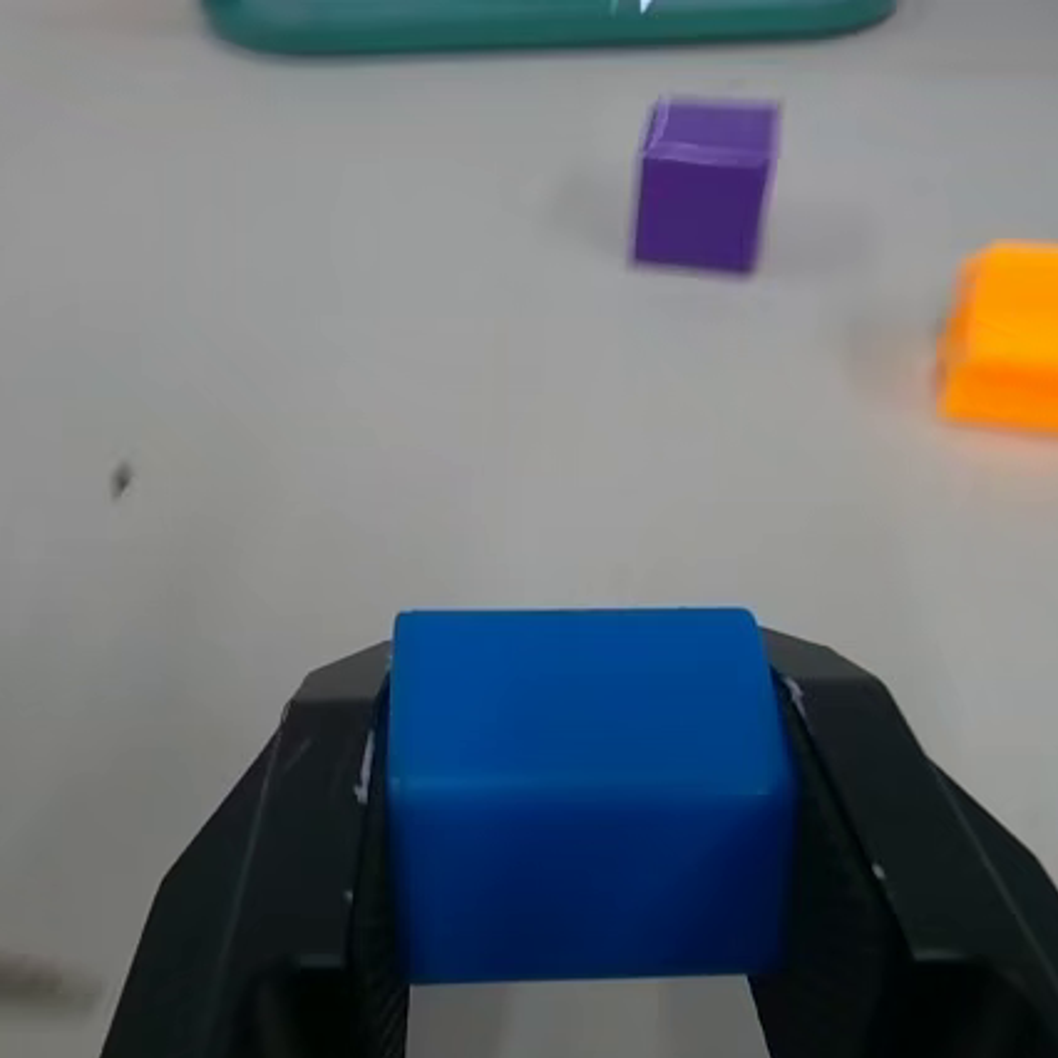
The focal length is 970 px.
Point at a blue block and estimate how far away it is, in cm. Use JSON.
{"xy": [574, 791], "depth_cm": 6.8}
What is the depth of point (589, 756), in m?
0.069
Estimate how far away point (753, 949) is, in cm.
7.4
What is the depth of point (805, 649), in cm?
8.0
